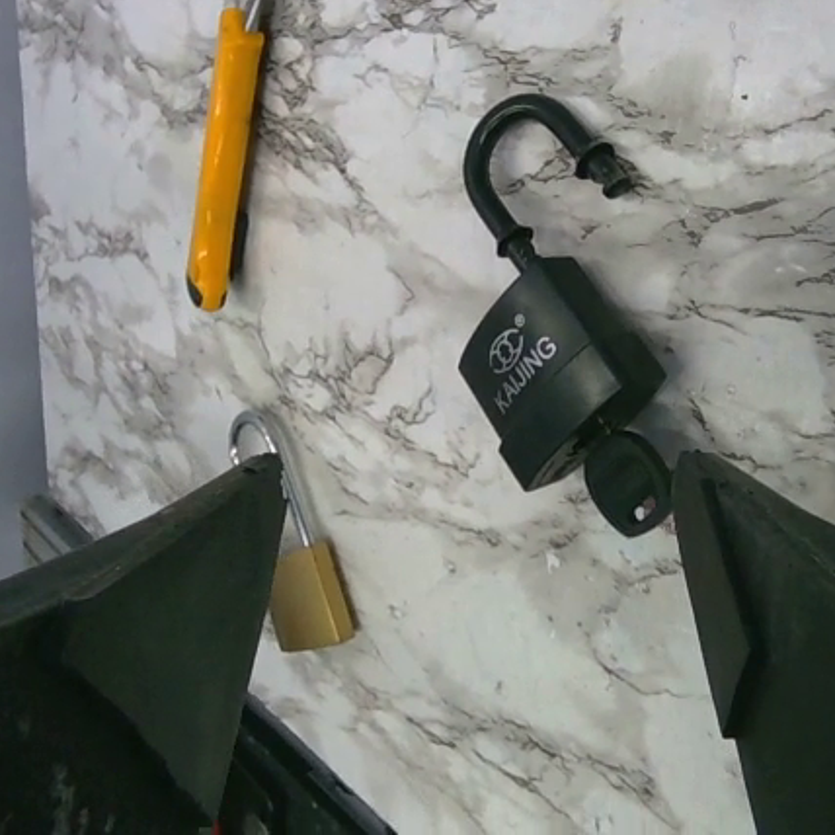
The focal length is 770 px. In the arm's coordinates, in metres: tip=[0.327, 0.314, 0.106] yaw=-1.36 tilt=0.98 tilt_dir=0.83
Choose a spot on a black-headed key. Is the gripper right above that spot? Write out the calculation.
Black-headed key: pixel (629, 480)
Spot straight below the gripper: (703, 407)
Gap right in the picture ≈ -0.012 m
Gap up in the picture ≈ -0.019 m
Picture right, in the arm's axes = (cos(yaw), sin(yaw)) = (cos(-1.36), sin(-1.36)) = (0.209, -0.978)
Picture up, in the arm's axes = (-sin(yaw), cos(yaw)) = (0.978, 0.209)
Move = gap right · picture right + gap up · picture up = -0.012 · (0.209, -0.978) + (-0.019) · (0.978, 0.209) = (-0.021, 0.008) m
Target = tip + move = (0.327, 0.314) + (-0.021, 0.008) = (0.306, 0.322) m
Length of the move = √((-0.021)² + 0.008²) = 0.022 m
Lined up (within 0.02 m)? 0.022 ≥ 0.02, so no
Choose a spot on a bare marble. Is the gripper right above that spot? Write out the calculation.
Bare marble: pixel (490, 681)
Spot straight below the gripper: (703, 407)
Gap right in the picture ≈ -0.089 m
Gap up in the picture ≈ -0.116 m
Picture right, in the arm's axes = (cos(yaw), sin(yaw)) = (cos(-1.36), sin(-1.36)) = (0.209, -0.978)
Picture up, in the arm's axes = (-sin(yaw), cos(yaw)) = (0.978, 0.209)
Move = gap right · picture right + gap up · picture up = -0.089 · (0.209, -0.978) + (-0.116) · (0.978, 0.209) = (-0.132, 0.063) m
Target = tip + move = (0.327, 0.314) + (-0.132, 0.063) = (0.195, 0.377) m
Length of the move = √((-0.132)² + 0.063²) = 0.146 m
Lined up (within 0.02 m)? 0.146 ≥ 0.02, so no
